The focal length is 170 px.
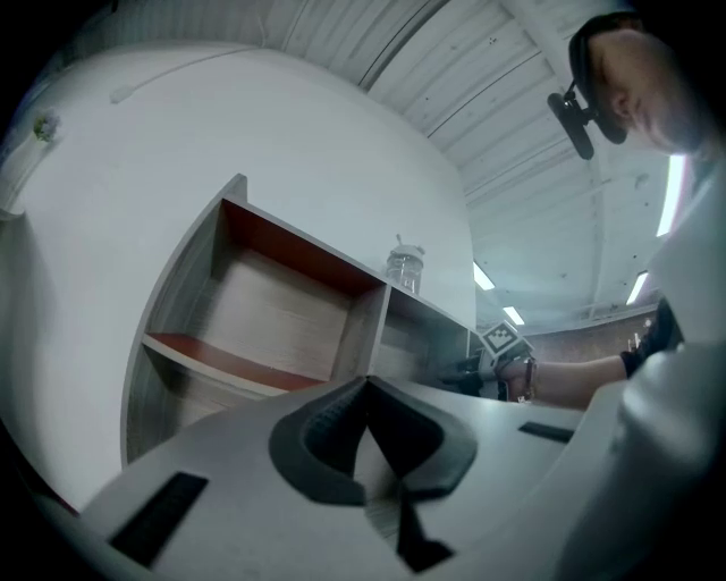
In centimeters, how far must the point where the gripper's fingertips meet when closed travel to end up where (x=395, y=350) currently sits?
35.7

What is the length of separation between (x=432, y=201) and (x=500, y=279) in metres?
2.447

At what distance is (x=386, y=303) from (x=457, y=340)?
0.973 feet

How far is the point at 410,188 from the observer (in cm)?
67.1

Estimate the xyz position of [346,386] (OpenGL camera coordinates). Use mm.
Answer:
(-10, -56, -92)

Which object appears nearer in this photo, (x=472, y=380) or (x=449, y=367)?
(x=472, y=380)

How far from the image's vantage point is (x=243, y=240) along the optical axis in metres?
0.271

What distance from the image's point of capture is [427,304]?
36.1cm

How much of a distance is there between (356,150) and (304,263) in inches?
21.75

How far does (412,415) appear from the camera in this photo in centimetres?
6.5

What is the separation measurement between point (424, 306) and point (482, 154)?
5.531ft

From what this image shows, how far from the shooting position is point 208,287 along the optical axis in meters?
0.245

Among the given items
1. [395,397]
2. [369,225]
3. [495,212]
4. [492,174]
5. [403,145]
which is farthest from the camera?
[495,212]

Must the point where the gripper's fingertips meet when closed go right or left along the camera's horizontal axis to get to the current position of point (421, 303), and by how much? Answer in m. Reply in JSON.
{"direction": "right", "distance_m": 0.117}

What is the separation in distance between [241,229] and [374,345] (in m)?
0.294

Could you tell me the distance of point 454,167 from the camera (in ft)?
4.053

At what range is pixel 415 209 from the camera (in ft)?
2.122

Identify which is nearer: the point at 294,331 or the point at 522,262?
the point at 294,331

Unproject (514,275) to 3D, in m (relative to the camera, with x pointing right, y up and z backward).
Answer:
(2.330, 0.236, -2.140)

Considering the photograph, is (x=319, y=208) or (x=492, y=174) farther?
(x=492, y=174)

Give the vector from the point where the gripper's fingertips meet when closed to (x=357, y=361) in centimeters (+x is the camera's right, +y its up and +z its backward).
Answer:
(-1.8, -6.8, -17.0)

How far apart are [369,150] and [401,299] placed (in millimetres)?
647

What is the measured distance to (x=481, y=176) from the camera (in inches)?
49.41

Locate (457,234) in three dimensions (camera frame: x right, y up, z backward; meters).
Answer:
(0.502, 0.300, -0.823)

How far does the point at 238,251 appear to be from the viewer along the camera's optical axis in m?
0.287

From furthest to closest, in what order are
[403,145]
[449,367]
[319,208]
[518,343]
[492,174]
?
1. [492,174]
2. [403,145]
3. [319,208]
4. [449,367]
5. [518,343]

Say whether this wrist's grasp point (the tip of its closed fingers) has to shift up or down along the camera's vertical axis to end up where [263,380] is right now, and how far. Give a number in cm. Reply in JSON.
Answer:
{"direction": "down", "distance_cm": 11.0}
